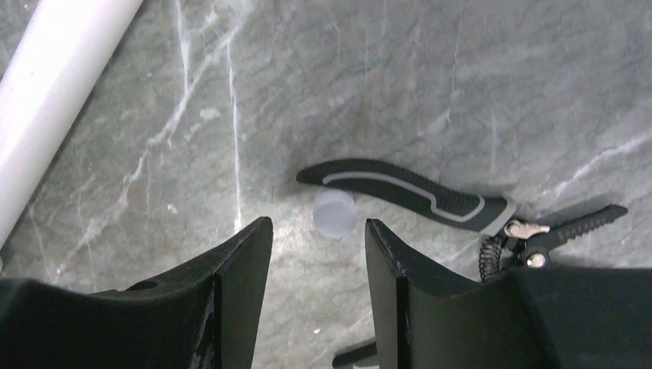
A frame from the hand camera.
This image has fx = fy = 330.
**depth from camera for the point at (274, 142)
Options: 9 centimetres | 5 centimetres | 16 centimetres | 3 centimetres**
16 centimetres

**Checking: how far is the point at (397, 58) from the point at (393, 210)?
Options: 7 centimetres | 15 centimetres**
7 centimetres

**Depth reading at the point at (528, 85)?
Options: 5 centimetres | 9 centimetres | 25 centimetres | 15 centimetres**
15 centimetres

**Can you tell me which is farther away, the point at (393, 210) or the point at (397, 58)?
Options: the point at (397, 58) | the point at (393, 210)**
the point at (393, 210)

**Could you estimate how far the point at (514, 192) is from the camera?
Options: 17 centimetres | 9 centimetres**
17 centimetres

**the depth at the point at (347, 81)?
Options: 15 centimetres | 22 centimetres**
15 centimetres

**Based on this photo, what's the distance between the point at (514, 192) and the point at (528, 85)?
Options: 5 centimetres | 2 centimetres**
5 centimetres

